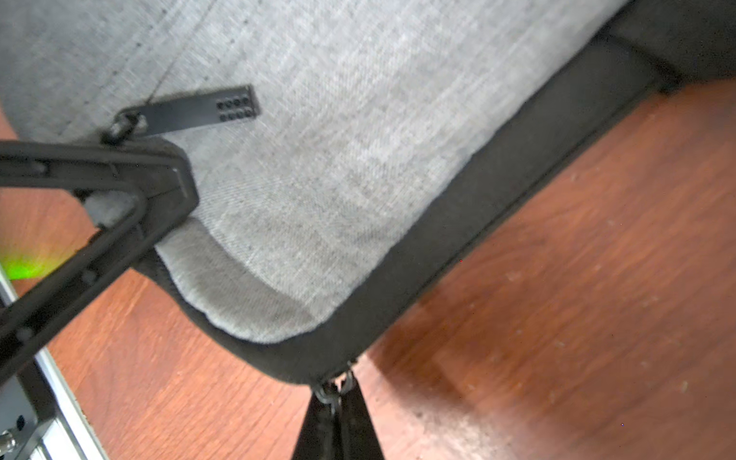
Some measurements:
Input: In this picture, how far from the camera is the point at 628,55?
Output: Roughly 3.1 in.
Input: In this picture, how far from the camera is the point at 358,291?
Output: Roughly 4.1 in.
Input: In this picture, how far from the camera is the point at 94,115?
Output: Roughly 4.4 in.
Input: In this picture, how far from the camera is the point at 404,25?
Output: Roughly 3.3 in.
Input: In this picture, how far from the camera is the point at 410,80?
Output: Roughly 3.4 in.
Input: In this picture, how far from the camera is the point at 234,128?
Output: Roughly 4.0 in.
